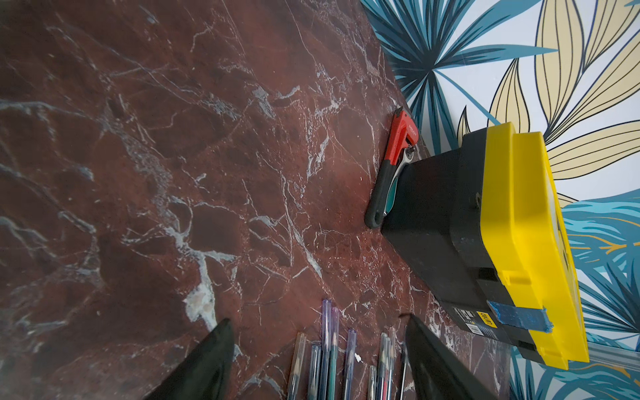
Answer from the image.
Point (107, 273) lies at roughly 0.141 m from the camera.
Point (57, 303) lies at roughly 0.127 m from the camera.
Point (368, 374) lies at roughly 0.283 m from the camera.
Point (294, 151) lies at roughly 0.250 m from the camera.
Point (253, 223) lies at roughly 0.208 m from the camera.
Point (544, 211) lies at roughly 0.207 m from the camera.
